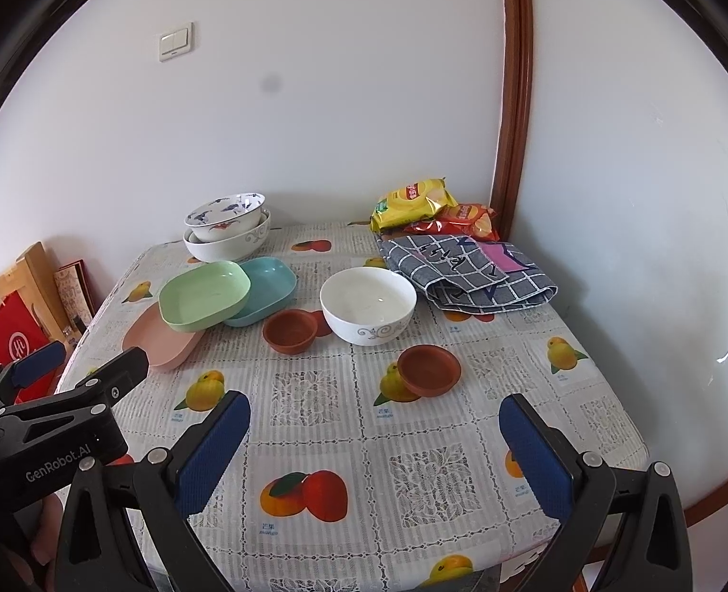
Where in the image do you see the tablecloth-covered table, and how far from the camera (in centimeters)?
(417, 467), 24.8 centimeters

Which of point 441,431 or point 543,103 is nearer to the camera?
point 441,431

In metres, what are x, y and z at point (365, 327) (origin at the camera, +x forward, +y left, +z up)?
(0.326, -0.002, -0.035)

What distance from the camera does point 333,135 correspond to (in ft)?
1.981

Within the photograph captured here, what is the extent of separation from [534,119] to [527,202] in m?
0.222

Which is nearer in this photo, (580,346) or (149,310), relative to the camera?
(580,346)

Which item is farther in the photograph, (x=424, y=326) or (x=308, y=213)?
(x=308, y=213)

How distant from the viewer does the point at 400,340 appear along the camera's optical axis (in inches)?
15.42

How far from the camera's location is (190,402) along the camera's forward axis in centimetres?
30.0

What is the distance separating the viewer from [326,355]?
371 millimetres

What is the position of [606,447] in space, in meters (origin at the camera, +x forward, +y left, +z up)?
(0.229, -0.294, -0.180)

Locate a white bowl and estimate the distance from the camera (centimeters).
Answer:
(367, 302), 41.5 centimeters

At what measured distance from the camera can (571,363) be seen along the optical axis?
0.340 meters

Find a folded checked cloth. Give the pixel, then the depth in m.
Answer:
[467, 273], 0.470 m

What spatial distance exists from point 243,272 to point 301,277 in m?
0.117

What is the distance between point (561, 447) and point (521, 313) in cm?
41.5

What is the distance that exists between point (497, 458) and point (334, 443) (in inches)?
6.72

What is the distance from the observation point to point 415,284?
0.410m

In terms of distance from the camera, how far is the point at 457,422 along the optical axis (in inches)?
11.30

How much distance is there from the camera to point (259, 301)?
44.9 cm
